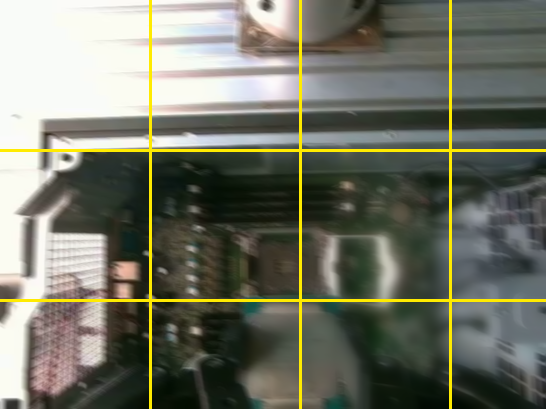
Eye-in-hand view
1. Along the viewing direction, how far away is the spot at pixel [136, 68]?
~14.9 inches
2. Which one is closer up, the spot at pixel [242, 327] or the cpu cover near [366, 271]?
The spot at pixel [242, 327]
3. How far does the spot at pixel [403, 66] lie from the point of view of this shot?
~14.6 inches
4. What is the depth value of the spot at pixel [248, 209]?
~13.4 inches
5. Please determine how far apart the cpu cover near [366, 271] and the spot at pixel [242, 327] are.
~8.2 inches
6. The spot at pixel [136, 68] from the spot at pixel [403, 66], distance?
~11.7 inches
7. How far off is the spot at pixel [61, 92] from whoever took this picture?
~14.8 inches
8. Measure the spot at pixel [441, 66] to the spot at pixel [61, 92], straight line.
~16.7 inches
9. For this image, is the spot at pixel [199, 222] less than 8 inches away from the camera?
No
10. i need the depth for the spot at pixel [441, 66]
~14.6 inches
